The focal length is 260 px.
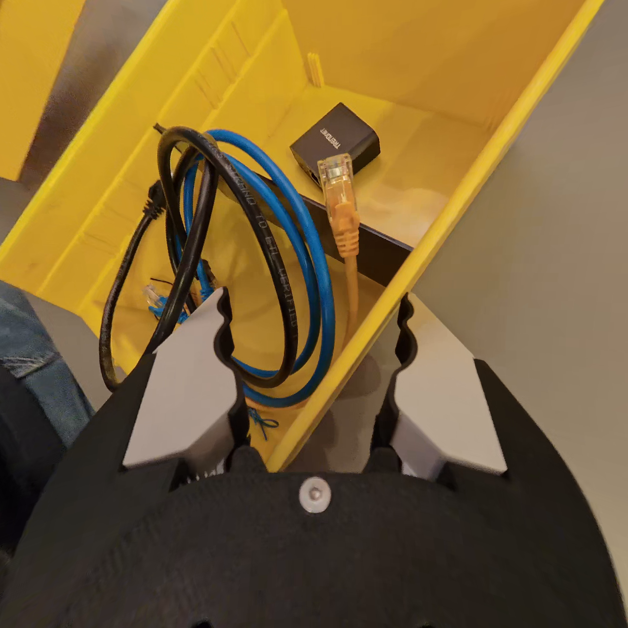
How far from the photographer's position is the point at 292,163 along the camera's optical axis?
225 mm

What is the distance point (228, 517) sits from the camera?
0.047 meters

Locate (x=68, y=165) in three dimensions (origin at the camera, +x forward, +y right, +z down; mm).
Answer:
(158, -147, -89)

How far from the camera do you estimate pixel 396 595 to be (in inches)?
1.53

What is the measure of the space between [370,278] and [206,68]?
7.26 inches

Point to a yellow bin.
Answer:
(476, 163)

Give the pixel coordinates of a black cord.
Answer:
(258,217)

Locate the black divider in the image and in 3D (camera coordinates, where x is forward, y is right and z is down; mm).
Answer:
(374, 251), at (149, 34, -35)

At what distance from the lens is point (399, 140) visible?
0.200 metres

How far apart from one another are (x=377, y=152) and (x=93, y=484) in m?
0.234

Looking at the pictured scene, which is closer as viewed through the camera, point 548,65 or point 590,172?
point 548,65

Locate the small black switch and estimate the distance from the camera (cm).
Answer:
[334, 139], 19.6 cm

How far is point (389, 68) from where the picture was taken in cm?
18.8

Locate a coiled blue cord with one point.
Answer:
[317,247]

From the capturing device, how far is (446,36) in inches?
6.08

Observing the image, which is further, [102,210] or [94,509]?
[102,210]

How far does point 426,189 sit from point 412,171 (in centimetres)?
1.9

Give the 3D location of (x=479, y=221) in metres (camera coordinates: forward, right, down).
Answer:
(0.176, 0.111, -0.062)

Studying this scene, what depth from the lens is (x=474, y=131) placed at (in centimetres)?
18.4

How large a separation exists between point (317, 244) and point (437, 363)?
0.069 metres

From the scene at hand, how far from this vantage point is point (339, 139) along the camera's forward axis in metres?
0.194

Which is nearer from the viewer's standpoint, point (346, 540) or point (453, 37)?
point (346, 540)
